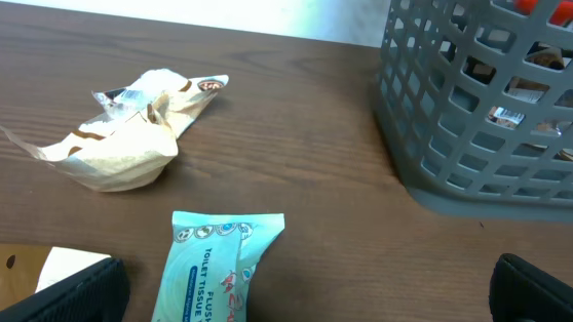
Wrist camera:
**Question:** What's the distance between the spot at pixel (152, 189) and the spot at pixel (15, 98)? Answer in cm. Digits only.
**Answer:** 21

**Question:** Compute the norm of the vector from the spot at pixel (537, 233) to the spot at pixel (332, 191). Answer in cm. Digits only.
**Answer:** 20

**Question:** Quick check: how far is the spot at pixel (250, 202) from the spot at pixel (206, 102)? Answer in cm. Digits only.
**Answer:** 12

**Question:** In this picture, how far from the camera is the spot at pixel (250, 202)? Answer in cm. Digits only.
**Answer:** 29

**Question:** what depth is the spot at pixel (15, 98) at
Answer in cm. Digits only.
**Answer:** 35

